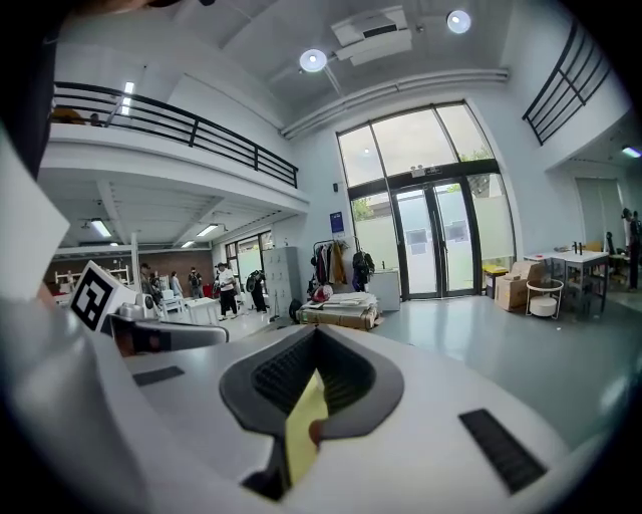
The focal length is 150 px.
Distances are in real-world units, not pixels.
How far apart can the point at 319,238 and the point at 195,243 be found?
5639 mm

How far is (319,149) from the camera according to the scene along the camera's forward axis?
3522 mm

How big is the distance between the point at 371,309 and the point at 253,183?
2.904m

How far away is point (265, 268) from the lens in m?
3.960

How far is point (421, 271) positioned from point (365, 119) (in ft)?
12.854

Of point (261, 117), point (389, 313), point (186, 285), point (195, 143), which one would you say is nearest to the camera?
point (195, 143)

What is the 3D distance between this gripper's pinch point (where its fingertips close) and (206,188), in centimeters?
254.2

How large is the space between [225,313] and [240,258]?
2.266 meters

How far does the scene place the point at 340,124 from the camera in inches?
126.65

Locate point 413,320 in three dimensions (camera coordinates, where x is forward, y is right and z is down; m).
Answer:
(2.099, 1.519, 1.078)

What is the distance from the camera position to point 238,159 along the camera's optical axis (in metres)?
2.370

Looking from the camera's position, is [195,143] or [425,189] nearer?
[195,143]

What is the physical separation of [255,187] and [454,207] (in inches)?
153.30

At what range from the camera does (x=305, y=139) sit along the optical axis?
12.164 feet

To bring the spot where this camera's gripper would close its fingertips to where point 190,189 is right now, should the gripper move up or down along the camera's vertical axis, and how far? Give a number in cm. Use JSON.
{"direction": "up", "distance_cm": 97.0}

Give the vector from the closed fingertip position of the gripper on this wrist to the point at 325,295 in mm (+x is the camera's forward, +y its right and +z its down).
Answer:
(2385, 108, 650)

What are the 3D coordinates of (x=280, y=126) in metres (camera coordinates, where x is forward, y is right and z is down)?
(3.398, -1.077, -3.500)

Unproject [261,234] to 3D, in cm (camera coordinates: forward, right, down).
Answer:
(493.4, -197.2, -65.9)

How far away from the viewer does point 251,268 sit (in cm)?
529.1

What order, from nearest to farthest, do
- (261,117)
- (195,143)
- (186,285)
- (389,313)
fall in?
(195,143)
(389,313)
(261,117)
(186,285)

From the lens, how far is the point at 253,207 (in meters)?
3.473

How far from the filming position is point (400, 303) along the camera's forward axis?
285.9cm

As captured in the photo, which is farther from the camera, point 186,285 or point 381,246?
point 186,285

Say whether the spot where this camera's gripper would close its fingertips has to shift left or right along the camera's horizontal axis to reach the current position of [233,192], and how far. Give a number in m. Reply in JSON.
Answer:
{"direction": "left", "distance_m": 1.349}

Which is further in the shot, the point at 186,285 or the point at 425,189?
the point at 186,285

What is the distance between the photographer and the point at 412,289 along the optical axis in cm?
289.7

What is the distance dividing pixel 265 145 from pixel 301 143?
4.001 feet
